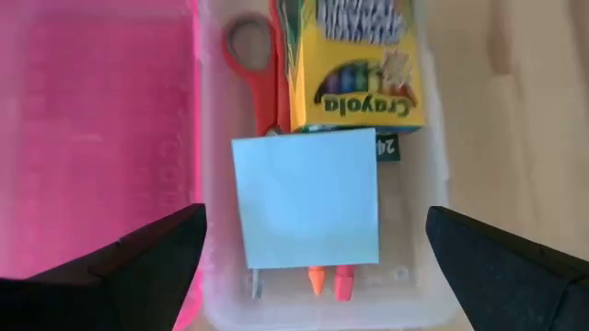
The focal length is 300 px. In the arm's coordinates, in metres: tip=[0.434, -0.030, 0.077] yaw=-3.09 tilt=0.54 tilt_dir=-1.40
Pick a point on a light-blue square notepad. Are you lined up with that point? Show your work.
Light-blue square notepad: pixel (306, 174)
Where the gripper would land: (323, 221)
Gap right in the picture ≈ -0.009 m
Gap up in the picture ≈ 0.024 m
Picture right, in the arm's axes = (cos(yaw), sin(yaw)) = (cos(-3.09), sin(-3.09)) = (-0.999, -0.052)
Picture up, in the arm's axes = (-sin(yaw), cos(yaw)) = (0.052, -0.999)
Move = gap right × picture right + gap up × picture up = -0.009 × (-0.999, -0.052) + 0.024 × (0.052, -0.999) = (0.010, -0.024) m
Goal = tip + move = (0.434, -0.030) + (0.010, -0.024) = (0.444, -0.054) m
Length of the move = √(0.010² + (-0.024)²) = 0.026 m
Lined up (within 0.02 m)? 0.026 ≥ 0.02, so no
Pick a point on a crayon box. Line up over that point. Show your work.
Crayon box: pixel (354, 74)
Where the gripper would land: (323, 221)
Gap right in the picture ≈ 0.018 m
Gap up in the picture ≈ 0.076 m
Picture right, in the arm's axes = (cos(yaw), sin(yaw)) = (cos(-3.09), sin(-3.09)) = (-0.999, -0.052)
Picture up, in the arm's axes = (-sin(yaw), cos(yaw)) = (0.052, -0.999)
Move = gap right × picture right + gap up × picture up = 0.018 × (-0.999, -0.052) + 0.076 × (0.052, -0.999) = (-0.014, -0.077) m
Goal = tip + move = (0.434, -0.030) + (-0.014, -0.077) = (0.420, -0.107) m
Length of the move = √((-0.014)² + (-0.077)²) = 0.078 m
Lined up before the move (within 0.02 m)? 0.078 ≥ 0.02, so no
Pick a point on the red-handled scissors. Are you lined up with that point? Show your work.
Red-handled scissors: pixel (250, 59)
Where the gripper would land: (323, 221)
Gap right in the picture ≈ -0.048 m
Gap up in the picture ≈ 0.113 m
Picture right, in the arm's axes = (cos(yaw), sin(yaw)) = (cos(-3.09), sin(-3.09)) = (-0.999, -0.052)
Picture up, in the arm's axes = (-sin(yaw), cos(yaw)) = (0.052, -0.999)
Move = gap right × picture right + gap up × picture up = -0.048 × (-0.999, -0.052) + 0.113 × (0.052, -0.999) = (0.054, -0.110) m
Goal = tip + move = (0.434, -0.030) + (0.054, -0.110) = (0.488, -0.140) m
Length of the move = √(0.054² + (-0.110)²) = 0.123 m
Lined up (within 0.02 m)? 0.123 ≥ 0.02, so no
